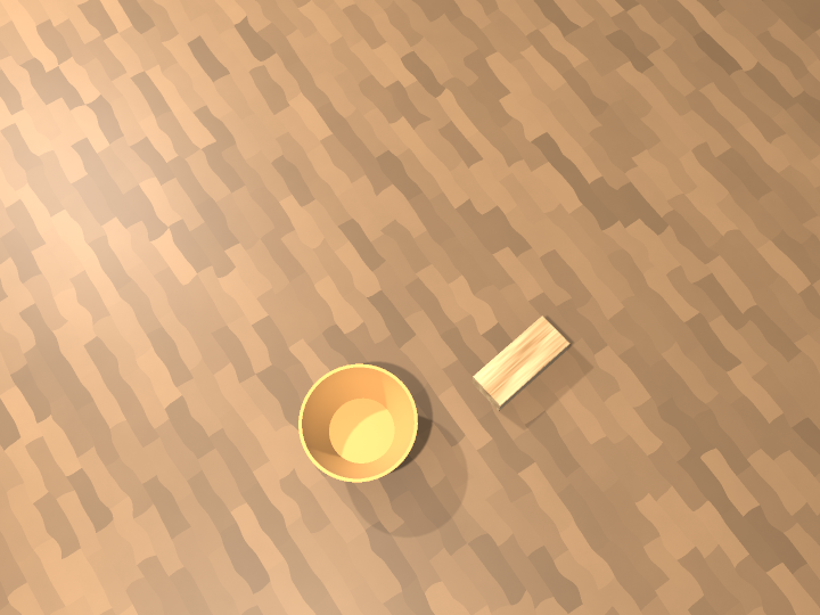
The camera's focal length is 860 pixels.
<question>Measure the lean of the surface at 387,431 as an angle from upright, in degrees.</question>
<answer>roughly 89°</answer>
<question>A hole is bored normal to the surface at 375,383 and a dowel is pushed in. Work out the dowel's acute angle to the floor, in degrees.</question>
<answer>roughly 26°</answer>
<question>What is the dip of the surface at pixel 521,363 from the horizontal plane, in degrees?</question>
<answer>roughly 0°</answer>
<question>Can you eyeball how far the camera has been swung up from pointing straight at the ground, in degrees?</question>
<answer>roughly 19°</answer>
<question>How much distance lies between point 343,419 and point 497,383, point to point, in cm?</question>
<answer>roughly 11.4 cm</answer>
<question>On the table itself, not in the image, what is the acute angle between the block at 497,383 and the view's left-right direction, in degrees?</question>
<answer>roughly 41°</answer>
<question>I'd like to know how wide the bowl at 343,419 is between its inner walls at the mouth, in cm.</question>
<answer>roughly 7.8 cm</answer>
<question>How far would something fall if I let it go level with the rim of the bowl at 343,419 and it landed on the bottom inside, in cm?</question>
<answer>roughly 3.2 cm</answer>
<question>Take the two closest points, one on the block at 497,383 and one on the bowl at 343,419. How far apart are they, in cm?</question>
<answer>roughly 5.2 cm</answer>
